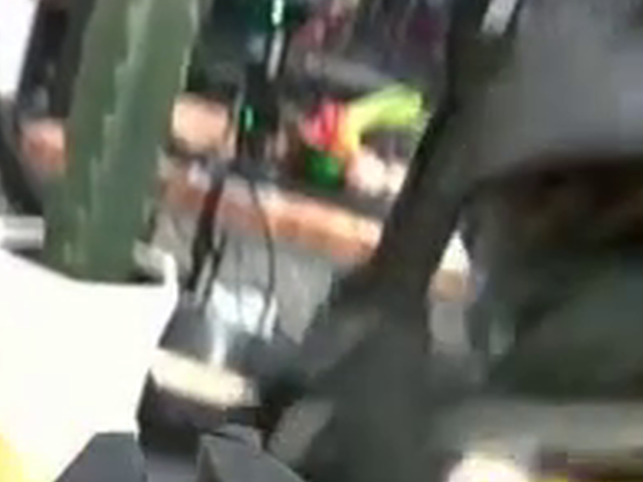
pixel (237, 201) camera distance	1.70 m.
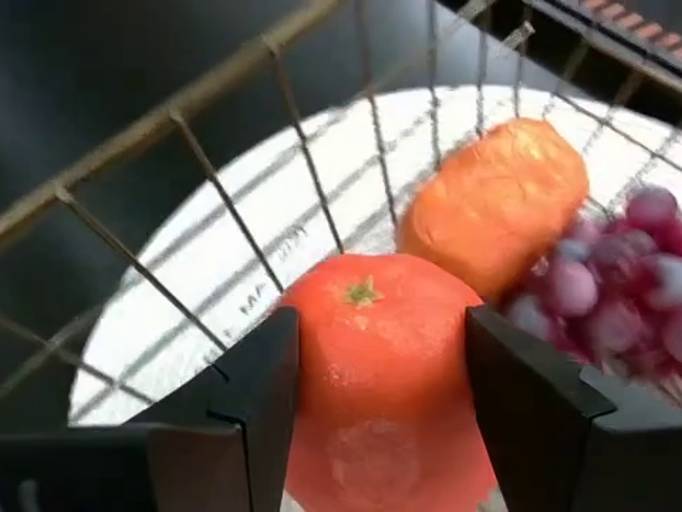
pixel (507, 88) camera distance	0.26 m.
